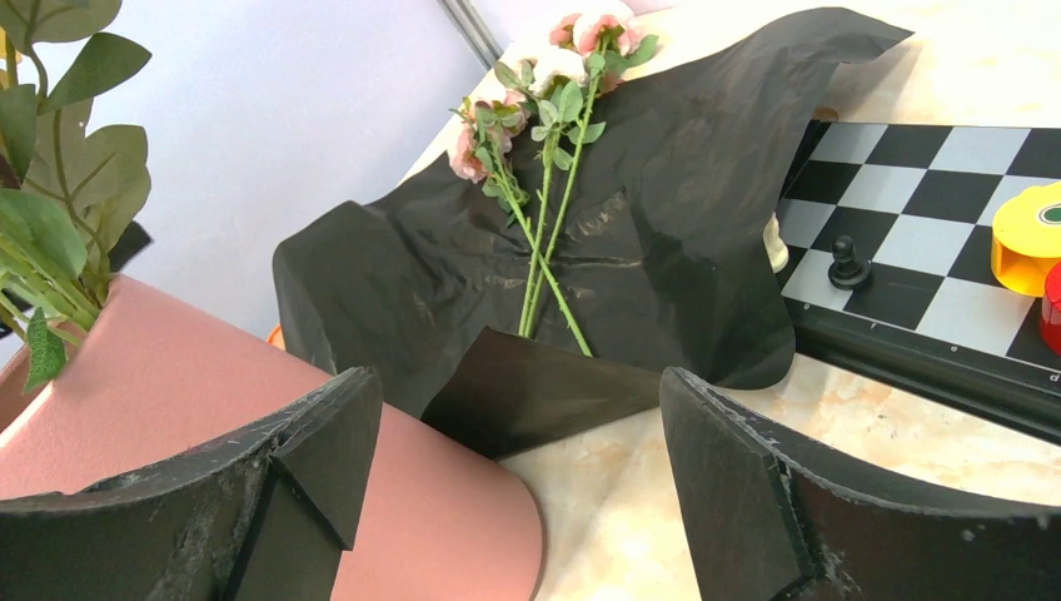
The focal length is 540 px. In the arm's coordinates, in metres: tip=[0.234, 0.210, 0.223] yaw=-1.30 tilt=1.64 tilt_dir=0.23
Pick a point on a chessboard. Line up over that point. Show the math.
Chessboard: at (900, 187)
Spot straight below the gripper: (735, 591)
Gap right in the picture: about 0.163 m
Gap up in the picture: about 0.181 m
Picture right, in the arm's axes = (cos(yaw), sin(yaw)) = (cos(-1.30), sin(-1.30)) = (0.267, -0.964)
Picture up, in the arm's axes = (-sin(yaw), cos(yaw)) = (0.964, 0.267)
Move = gap right * picture right + gap up * picture up = 0.163 * (0.267, -0.964) + 0.181 * (0.964, 0.267) = (0.218, -0.109) m
New position = tip + move = (0.234, 0.210) + (0.218, -0.109) = (0.452, 0.101) m
Length of the move = sqrt(0.218^2 + (-0.109)^2) = 0.244 m
Lined up to begin with (within 0.02 m)? 0.244 >= 0.02, so no
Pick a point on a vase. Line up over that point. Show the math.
Vase: at (167, 378)
Spot straight below the gripper: (735, 591)
Gap right in the picture: about -0.124 m
Gap up in the picture: about 0.025 m
Picture right, in the arm's axes = (cos(yaw), sin(yaw)) = (cos(-1.30), sin(-1.30)) = (0.267, -0.964)
Picture up, in the arm's axes = (-sin(yaw), cos(yaw)) = (0.964, 0.267)
Move = gap right * picture right + gap up * picture up = -0.124 * (0.267, -0.964) + 0.025 * (0.964, 0.267) = (-0.009, 0.126) m
New position = tip + move = (0.234, 0.210) + (-0.009, 0.126) = (0.225, 0.336) m
Length of the move = sqrt((-0.009)^2 + 0.126^2) = 0.126 m
Lined up to begin with (within 0.02 m)? 0.126 >= 0.02, so no
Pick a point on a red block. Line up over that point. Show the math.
Red block: at (1051, 299)
Spot straight below the gripper: (735, 591)
Gap right in the picture: about 0.168 m
Gap up in the picture: about 0.062 m
Picture right, in the arm's axes = (cos(yaw), sin(yaw)) = (cos(-1.30), sin(-1.30)) = (0.267, -0.964)
Picture up, in the arm's axes = (-sin(yaw), cos(yaw)) = (0.964, 0.267)
Move = gap right * picture right + gap up * picture up = 0.168 * (0.267, -0.964) + 0.062 * (0.964, 0.267) = (0.105, -0.145) m
New position = tip + move = (0.234, 0.210) + (0.105, -0.145) = (0.339, 0.065) m
Length of the move = sqrt(0.105^2 + (-0.145)^2) = 0.179 m
Lined up to begin with (within 0.02 m)? 0.179 >= 0.02, so no
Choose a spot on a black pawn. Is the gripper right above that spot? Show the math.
Black pawn: at (848, 269)
Spot straight below the gripper: (735, 591)
Gap right in the picture: about 0.114 m
Gap up in the picture: about 0.128 m
Picture right, in the arm's axes = (cos(yaw), sin(yaw)) = (cos(-1.30), sin(-1.30)) = (0.267, -0.964)
Picture up, in the arm's axes = (-sin(yaw), cos(yaw)) = (0.964, 0.267)
Move = gap right * picture right + gap up * picture up = 0.114 * (0.267, -0.964) + 0.128 * (0.964, 0.267) = (0.154, -0.076) m
New position = tip + move = (0.234, 0.210) + (0.154, -0.076) = (0.388, 0.134) m
Length of the move = sqrt(0.154^2 + (-0.076)^2) = 0.172 m
Lined up (within 0.02 m)? 0.172 >= 0.02, so no
